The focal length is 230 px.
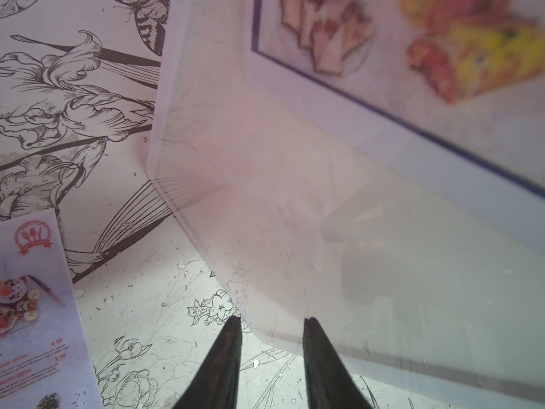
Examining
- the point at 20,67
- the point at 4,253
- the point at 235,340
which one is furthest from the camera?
the point at 20,67

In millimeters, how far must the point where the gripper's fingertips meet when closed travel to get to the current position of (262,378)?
137

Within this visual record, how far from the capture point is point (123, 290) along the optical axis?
0.18 metres

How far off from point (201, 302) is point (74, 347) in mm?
88

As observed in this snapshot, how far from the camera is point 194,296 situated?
0.19 meters

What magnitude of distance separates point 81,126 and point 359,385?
33.0 centimetres

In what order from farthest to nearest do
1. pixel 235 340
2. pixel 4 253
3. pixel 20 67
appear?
pixel 20 67, pixel 4 253, pixel 235 340

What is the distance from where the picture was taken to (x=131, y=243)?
18.6cm

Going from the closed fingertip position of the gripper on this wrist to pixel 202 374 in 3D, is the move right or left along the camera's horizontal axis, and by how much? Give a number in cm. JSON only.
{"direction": "left", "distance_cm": 2.1}

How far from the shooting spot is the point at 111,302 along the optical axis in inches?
6.94

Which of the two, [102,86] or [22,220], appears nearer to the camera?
[22,220]

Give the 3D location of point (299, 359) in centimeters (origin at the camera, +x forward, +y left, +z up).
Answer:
(20.9, -2.4, -13.1)

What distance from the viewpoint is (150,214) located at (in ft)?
0.64

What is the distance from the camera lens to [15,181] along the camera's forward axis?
0.17 metres

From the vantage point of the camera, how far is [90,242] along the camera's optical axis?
0.18 metres

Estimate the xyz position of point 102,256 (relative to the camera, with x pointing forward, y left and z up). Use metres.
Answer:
(0.179, 0.132, -0.038)

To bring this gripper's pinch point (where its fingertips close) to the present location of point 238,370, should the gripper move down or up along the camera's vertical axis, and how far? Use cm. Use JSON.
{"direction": "down", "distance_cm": 2.0}

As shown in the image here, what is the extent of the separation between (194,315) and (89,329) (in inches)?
2.83

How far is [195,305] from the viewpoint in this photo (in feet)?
0.63

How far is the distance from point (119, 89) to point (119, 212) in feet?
0.34

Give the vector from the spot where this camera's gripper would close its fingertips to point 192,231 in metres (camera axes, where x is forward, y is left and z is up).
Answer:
(0.102, 0.070, 0.027)

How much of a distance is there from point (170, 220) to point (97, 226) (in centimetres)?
5.2

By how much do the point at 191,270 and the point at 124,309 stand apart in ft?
0.18

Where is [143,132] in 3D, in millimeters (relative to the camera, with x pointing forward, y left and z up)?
(203, 114, 60)

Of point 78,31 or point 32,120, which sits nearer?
point 32,120

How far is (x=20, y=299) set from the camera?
0.527 ft

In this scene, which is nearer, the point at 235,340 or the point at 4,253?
the point at 235,340
